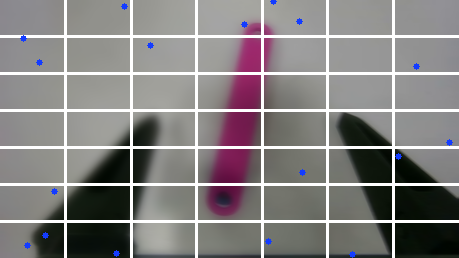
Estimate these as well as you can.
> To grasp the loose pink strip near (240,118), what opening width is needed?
2.0 centimeters
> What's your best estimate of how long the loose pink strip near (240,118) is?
13.1 centimeters
